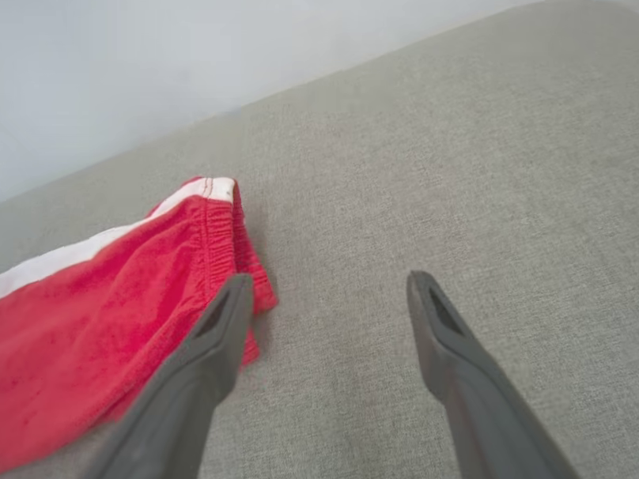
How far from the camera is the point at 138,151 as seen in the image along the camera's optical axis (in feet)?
1.43

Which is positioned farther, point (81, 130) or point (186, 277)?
point (81, 130)

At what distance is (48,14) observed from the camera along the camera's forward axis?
488 millimetres

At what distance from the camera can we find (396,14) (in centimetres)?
51.8

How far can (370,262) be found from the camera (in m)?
0.24

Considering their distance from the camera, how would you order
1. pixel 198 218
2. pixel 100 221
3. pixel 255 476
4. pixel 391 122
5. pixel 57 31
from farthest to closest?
pixel 57 31
pixel 100 221
pixel 391 122
pixel 198 218
pixel 255 476

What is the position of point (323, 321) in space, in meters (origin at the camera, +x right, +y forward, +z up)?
(0.003, 0.224, -0.048)

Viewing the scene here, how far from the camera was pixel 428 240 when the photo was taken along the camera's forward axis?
0.770 ft

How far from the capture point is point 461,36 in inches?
15.23

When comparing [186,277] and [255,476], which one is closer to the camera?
[255,476]

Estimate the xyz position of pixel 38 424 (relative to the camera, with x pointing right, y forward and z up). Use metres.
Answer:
(-0.178, 0.240, -0.117)

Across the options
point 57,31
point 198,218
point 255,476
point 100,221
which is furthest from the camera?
point 57,31

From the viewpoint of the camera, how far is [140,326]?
0.25 m

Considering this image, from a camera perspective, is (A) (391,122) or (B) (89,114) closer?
(A) (391,122)

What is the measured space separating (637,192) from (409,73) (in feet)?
0.72

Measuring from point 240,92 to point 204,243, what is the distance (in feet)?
1.30

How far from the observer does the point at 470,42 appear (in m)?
0.37

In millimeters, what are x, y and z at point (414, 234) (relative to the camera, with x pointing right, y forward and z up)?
(60, 240, 3)

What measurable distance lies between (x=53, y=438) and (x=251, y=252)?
16.7 centimetres

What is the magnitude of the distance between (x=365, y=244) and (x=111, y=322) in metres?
0.18

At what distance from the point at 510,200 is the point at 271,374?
0.18 m

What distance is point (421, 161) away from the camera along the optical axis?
27.7 centimetres

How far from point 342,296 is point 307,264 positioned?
3.6 cm
